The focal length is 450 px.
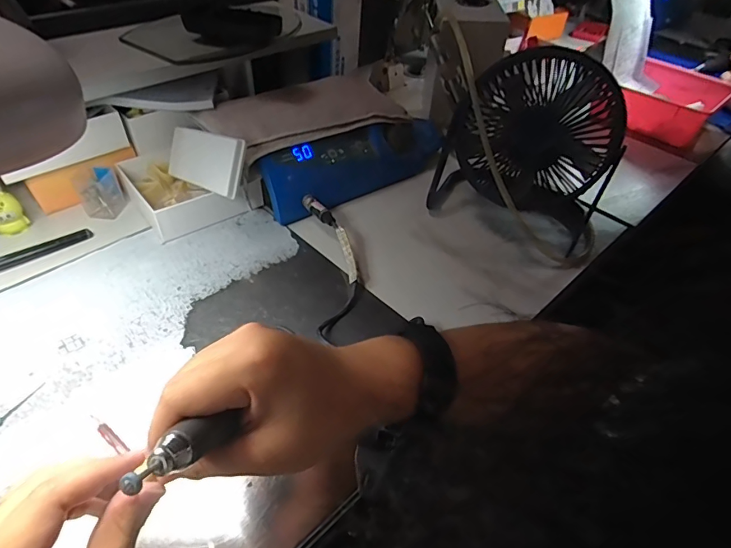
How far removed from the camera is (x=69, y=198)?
525 mm

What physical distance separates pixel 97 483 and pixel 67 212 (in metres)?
0.41

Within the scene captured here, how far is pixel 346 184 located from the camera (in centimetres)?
55.2

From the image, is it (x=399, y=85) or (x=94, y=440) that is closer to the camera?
(x=94, y=440)

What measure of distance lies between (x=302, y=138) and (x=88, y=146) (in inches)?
9.66

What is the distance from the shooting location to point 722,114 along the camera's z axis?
0.87 meters

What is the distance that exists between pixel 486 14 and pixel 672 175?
0.44m

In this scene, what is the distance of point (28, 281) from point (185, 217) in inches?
6.45

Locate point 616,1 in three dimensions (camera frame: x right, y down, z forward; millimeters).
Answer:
(377, -410, 685)

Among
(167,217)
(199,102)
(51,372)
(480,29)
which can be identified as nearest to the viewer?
(51,372)

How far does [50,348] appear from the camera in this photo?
0.38 metres

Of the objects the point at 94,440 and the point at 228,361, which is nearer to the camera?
the point at 228,361

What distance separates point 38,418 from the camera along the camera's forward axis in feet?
1.11

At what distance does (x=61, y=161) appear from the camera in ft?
1.66

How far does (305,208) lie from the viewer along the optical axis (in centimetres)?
52.2

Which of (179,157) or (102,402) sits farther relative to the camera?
(179,157)

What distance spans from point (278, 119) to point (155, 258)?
8.44 inches

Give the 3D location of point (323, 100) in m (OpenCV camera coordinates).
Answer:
(-0.054, -0.224, 0.581)

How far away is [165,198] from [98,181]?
0.07 metres

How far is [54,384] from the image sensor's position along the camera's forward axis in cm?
36.2

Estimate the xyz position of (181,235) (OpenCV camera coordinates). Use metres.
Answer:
(-0.205, -0.043, 0.497)

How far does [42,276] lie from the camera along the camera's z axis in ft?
1.48

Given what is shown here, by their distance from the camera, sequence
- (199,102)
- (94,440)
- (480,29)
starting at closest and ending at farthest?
(94,440) < (199,102) < (480,29)
